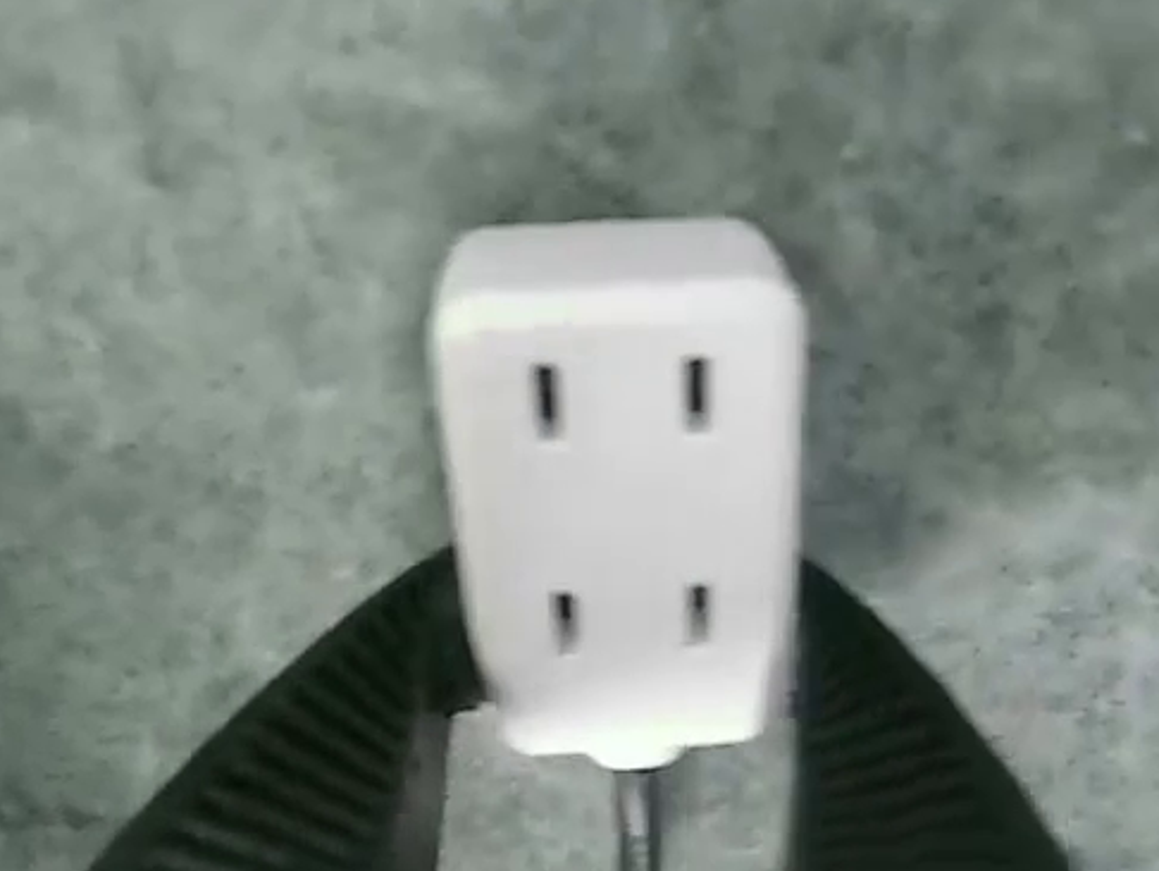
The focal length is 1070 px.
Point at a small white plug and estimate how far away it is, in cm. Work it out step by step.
Position in the image: (618, 363)
Edges: (451, 495), (797, 495)
Apparent span = 797 - 451 = 346 px
Physical span ≈ 3.1 cm
Distance from the camera = focal length · physical span / apparent span = 1070 · 3.1 / 346 = 9.6 cm
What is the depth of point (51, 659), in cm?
12.6
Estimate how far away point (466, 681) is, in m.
0.108
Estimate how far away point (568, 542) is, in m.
0.097
